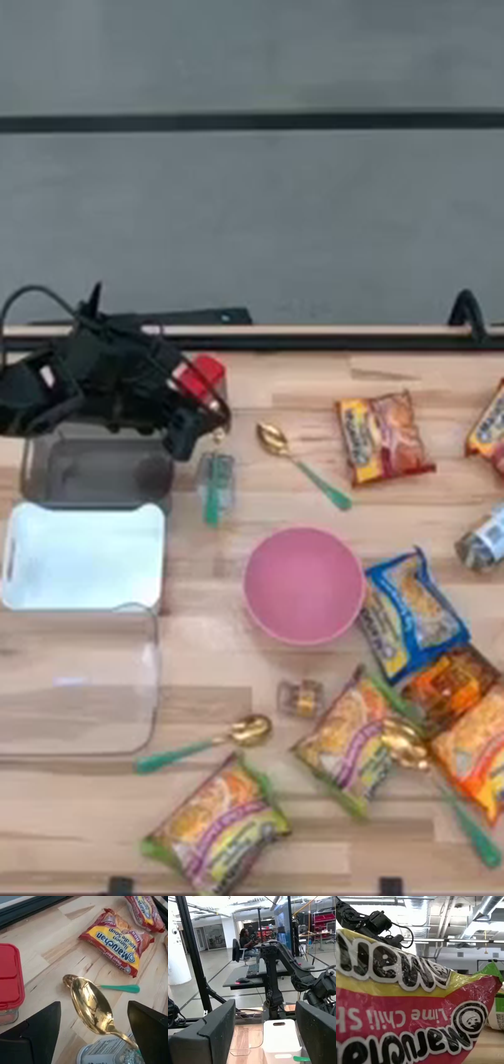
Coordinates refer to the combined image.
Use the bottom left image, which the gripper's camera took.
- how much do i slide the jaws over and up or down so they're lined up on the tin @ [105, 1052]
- 1.3 cm right / 6.6 cm down
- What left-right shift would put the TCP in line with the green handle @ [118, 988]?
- 5.9 cm right
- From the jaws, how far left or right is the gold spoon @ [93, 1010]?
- 0.2 cm left
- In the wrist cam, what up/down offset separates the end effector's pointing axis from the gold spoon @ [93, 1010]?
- 0.7 cm down
